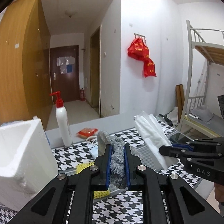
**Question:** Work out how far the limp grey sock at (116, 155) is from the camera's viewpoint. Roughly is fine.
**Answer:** 10 cm.

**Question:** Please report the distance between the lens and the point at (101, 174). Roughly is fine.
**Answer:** 7 cm.

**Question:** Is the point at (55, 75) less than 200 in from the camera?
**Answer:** Yes.

